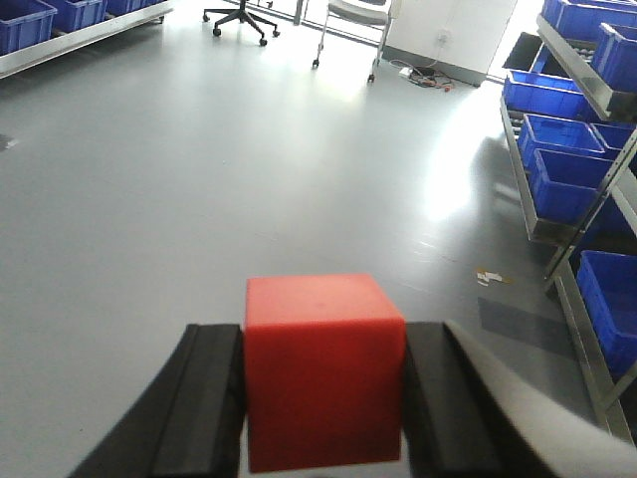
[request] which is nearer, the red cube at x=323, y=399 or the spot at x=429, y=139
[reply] the red cube at x=323, y=399
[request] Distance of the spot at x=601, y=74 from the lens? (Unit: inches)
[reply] 71.9 inches
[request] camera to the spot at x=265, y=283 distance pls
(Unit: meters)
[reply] 0.117 meters
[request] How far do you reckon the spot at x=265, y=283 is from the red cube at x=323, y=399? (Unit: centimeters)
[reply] 3.1 centimeters
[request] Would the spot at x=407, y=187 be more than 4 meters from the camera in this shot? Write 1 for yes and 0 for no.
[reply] 0
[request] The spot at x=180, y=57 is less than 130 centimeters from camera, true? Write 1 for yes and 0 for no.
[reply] 0
